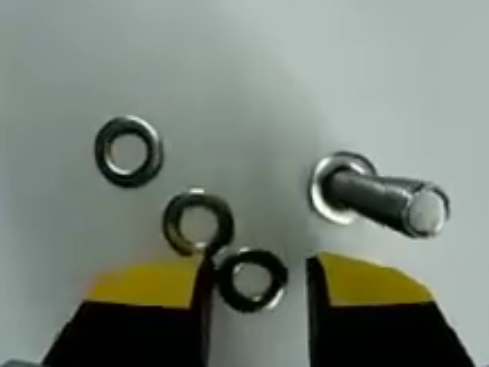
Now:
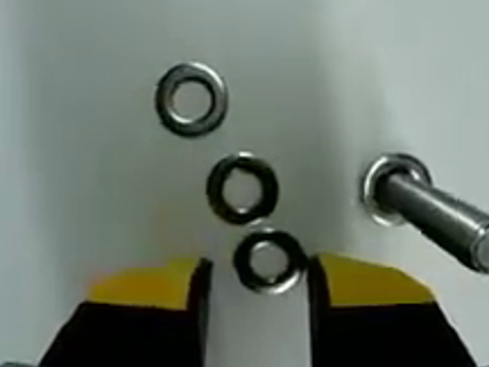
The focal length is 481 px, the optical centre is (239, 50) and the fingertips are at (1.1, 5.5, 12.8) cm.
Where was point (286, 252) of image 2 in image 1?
[267, 268]
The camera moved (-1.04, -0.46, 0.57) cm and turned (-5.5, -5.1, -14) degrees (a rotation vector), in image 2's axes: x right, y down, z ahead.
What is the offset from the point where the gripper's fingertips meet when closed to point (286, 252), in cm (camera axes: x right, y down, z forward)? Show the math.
Same point in image 1: (267, 268)
Lens distortion: too large to triangulate
Depth ≈ 12.1 cm
Right of the camera ≈ 1.3 cm
Down from the camera ≈ 5.4 cm
Offset = (right, down, depth) - fingertips = (1.3, 5.4, 12.1) - (1.1, 5.5, 12.8) = (0.2, -0.1, -0.7) cm
Is that point where the fingertips would close? yes
